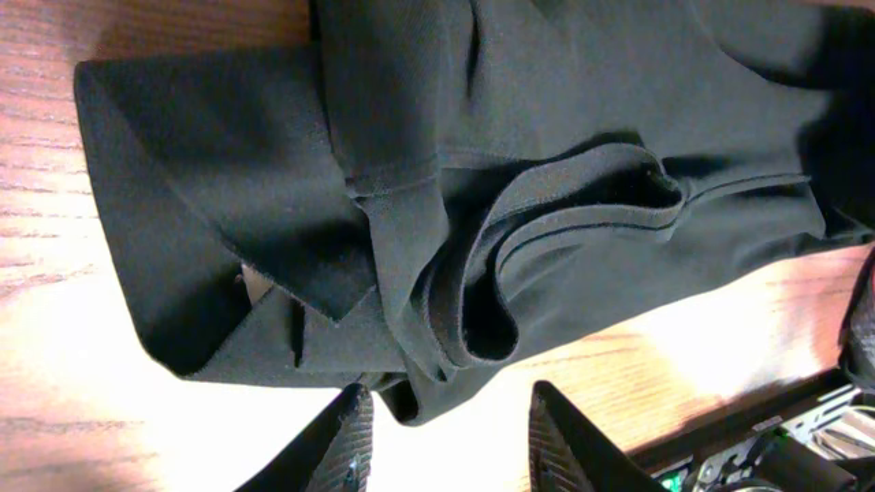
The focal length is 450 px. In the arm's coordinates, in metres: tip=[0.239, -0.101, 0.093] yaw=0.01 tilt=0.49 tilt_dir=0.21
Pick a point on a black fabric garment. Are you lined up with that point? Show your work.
Black fabric garment: at (494, 171)
Going straight down, the gripper lands at: (341, 277)
Error right in the image ~ 0.071 m
Error up in the image ~ 0.028 m
Image right, in the arm's axes = (cos(yaw), sin(yaw)) = (cos(0.01), sin(0.01)) = (1.000, 0.010)
Image up, in the arm's axes = (-sin(yaw), cos(yaw)) = (-0.010, 1.000)
Move = error right * image right + error up * image up = 0.071 * (1.000, 0.010) + 0.028 * (-0.010, 1.000) = (0.071, 0.029) m
Target = tip + move = (0.239, -0.101) + (0.071, 0.029) = (0.310, -0.072) m
Distance to move = sqrt(0.071**2 + 0.029**2) = 0.077 m
Lined up (within 0.02 m)? 0.077 >= 0.02, so no
